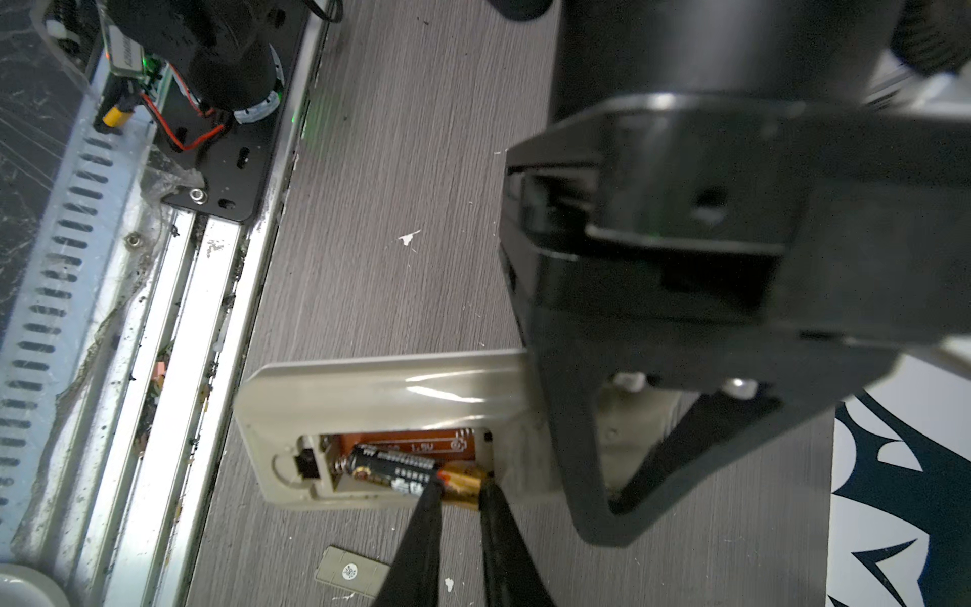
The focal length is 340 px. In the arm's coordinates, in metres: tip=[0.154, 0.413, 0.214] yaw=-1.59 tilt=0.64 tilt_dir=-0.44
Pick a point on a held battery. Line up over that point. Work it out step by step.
Held battery: pixel (393, 469)
Going straight down, the gripper lands at: (458, 501)
Offset right in the picture ≈ -0.017 m
Offset up in the picture ≈ 0.008 m
Picture right, in the arm's axes = (cos(yaw), sin(yaw)) = (cos(-1.59), sin(-1.59)) = (-0.019, -1.000)
Picture up, in the arm's axes = (-sin(yaw), cos(yaw)) = (1.000, -0.019)
Move = offset right * picture right + offset up * picture up = -0.017 * (-0.019, -1.000) + 0.008 * (1.000, -0.019) = (0.008, 0.017) m
Target = tip + move = (0.154, 0.413) + (0.008, 0.017) = (0.162, 0.430) m
Length of the move = sqrt(0.008^2 + 0.017^2) = 0.019 m
Lined up before moving (within 0.02 m)? 0.019 < 0.02, so yes
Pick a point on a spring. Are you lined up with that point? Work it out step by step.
Spring: pixel (342, 466)
Going straight down, the gripper lands at: (458, 501)
Offset right in the picture ≈ -0.031 m
Offset up in the picture ≈ 0.006 m
Picture right, in the arm's axes = (cos(yaw), sin(yaw)) = (cos(-1.59), sin(-1.59)) = (-0.019, -1.000)
Picture up, in the arm's axes = (-sin(yaw), cos(yaw)) = (1.000, -0.019)
Move = offset right * picture right + offset up * picture up = -0.031 * (-0.019, -1.000) + 0.006 * (1.000, -0.019) = (0.007, 0.031) m
Target = tip + move = (0.154, 0.413) + (0.007, 0.031) = (0.161, 0.444) m
Length of the move = sqrt(0.007^2 + 0.031^2) = 0.032 m
Lined up (within 0.02 m)? 0.032 >= 0.02, so no
